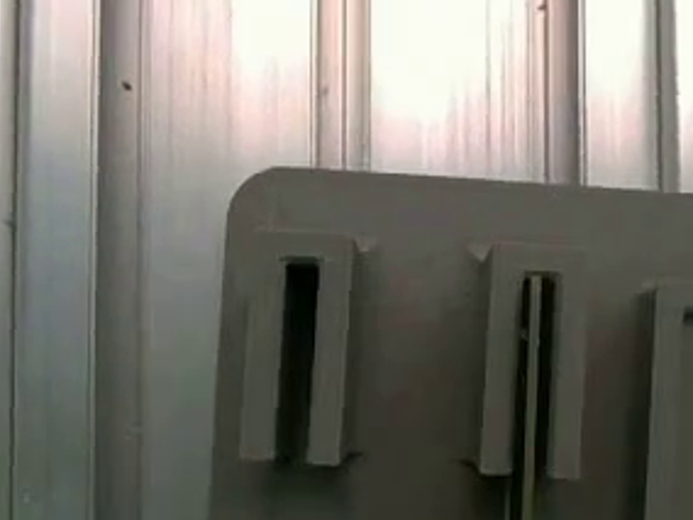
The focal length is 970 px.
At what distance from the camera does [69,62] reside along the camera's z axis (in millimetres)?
187

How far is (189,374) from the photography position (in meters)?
0.177

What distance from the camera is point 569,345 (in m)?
0.146

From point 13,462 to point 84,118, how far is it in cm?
6.4

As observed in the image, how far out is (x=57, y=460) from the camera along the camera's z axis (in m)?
0.177

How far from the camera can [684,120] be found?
17.7cm

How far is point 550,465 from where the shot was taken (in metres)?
0.144

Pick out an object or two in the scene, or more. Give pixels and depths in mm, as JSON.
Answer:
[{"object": "like slotted holder", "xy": [306, 352], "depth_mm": 159}]

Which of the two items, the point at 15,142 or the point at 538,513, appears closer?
the point at 538,513

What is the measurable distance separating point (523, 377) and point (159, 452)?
0.225 feet

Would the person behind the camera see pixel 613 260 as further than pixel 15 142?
No

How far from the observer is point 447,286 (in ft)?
0.552

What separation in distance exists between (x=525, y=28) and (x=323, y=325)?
0.230 ft

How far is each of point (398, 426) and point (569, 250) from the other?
43mm

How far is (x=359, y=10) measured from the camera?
187mm

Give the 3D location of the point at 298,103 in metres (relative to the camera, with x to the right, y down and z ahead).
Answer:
(-0.008, -0.028, 0.182)

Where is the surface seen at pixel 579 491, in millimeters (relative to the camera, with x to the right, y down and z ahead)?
(40, 40, 161)
